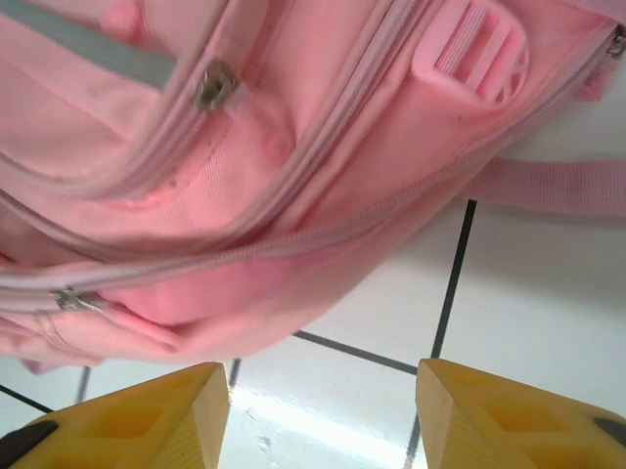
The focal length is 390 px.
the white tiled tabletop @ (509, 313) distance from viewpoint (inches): 6.9
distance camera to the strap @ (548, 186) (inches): 6.8
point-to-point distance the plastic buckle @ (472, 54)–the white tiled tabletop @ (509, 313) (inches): 4.5
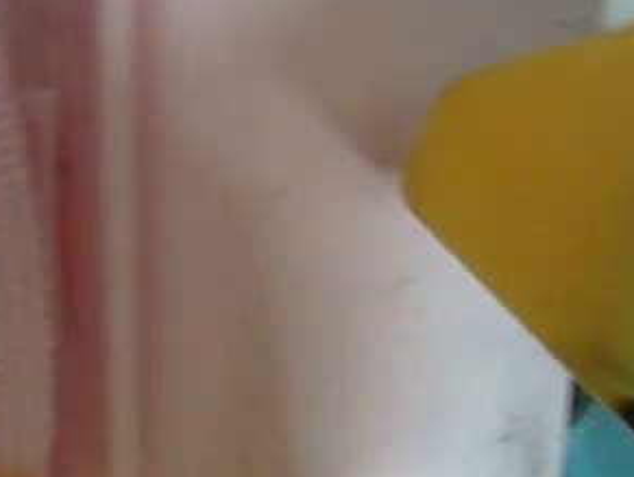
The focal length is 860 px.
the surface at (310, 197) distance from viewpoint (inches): 3.8
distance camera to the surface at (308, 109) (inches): 3.7
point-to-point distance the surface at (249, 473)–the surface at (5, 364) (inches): 1.3
